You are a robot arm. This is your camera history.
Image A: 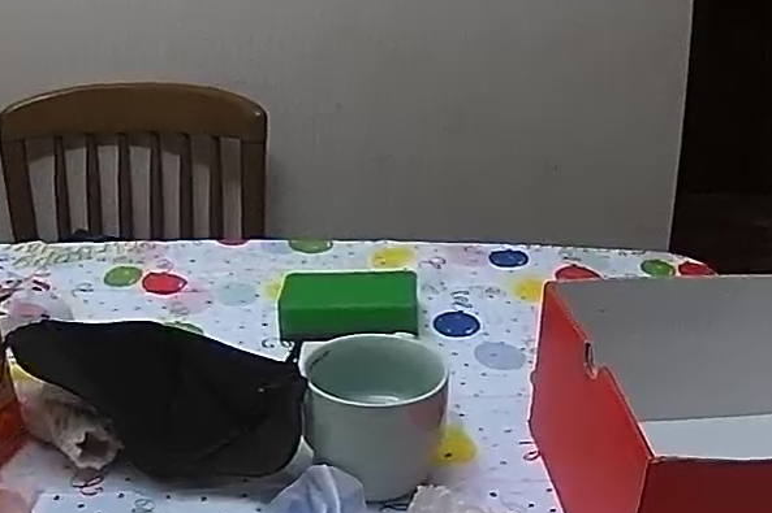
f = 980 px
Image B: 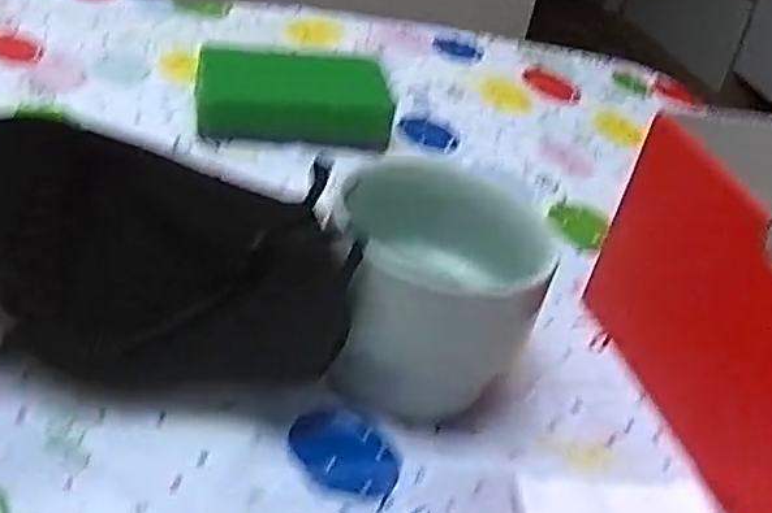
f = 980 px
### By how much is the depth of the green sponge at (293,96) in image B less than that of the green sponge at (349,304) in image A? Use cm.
23 centimeters

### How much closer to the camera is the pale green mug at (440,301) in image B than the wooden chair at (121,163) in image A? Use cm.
117 centimeters

